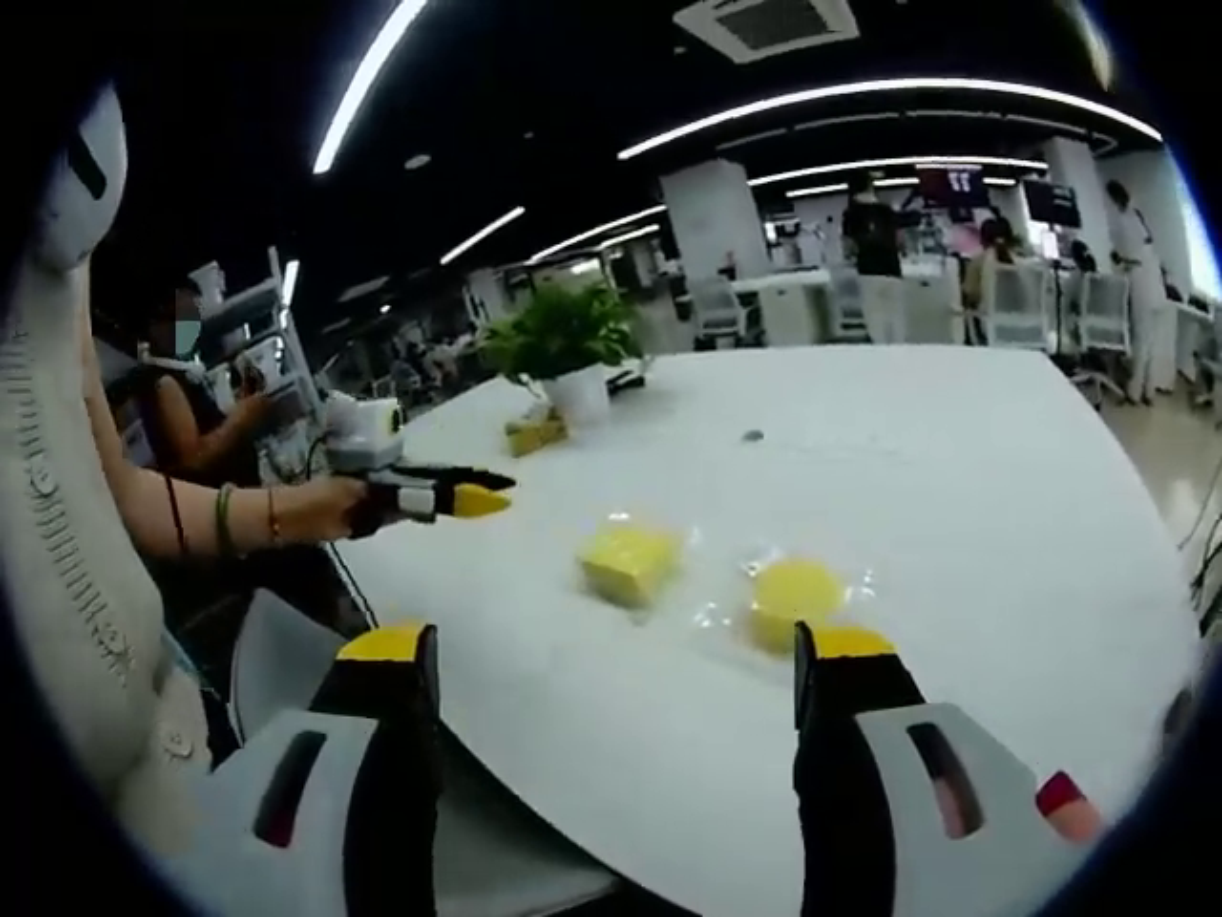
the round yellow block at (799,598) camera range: 29 centimetres.
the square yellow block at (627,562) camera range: 40 centimetres.
